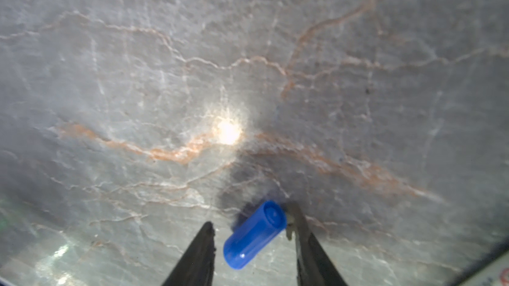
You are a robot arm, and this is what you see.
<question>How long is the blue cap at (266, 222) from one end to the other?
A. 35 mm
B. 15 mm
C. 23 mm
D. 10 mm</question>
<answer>A</answer>
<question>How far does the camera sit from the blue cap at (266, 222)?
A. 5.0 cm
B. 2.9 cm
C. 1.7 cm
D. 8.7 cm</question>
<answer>D</answer>
